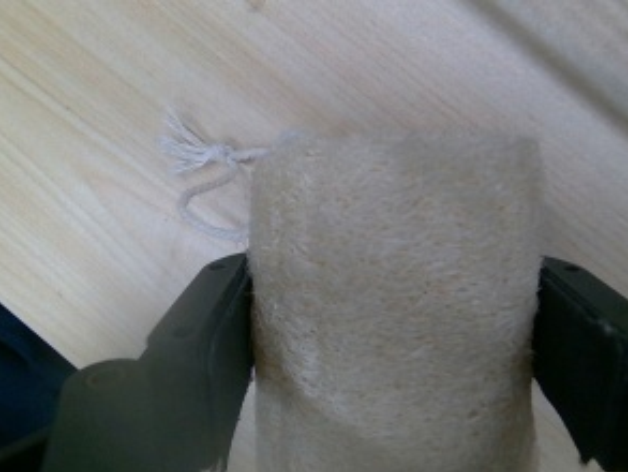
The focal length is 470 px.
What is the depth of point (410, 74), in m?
0.125
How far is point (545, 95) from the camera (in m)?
0.118
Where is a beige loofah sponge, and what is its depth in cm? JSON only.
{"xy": [393, 322], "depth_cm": 7.9}
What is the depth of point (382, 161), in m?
0.076
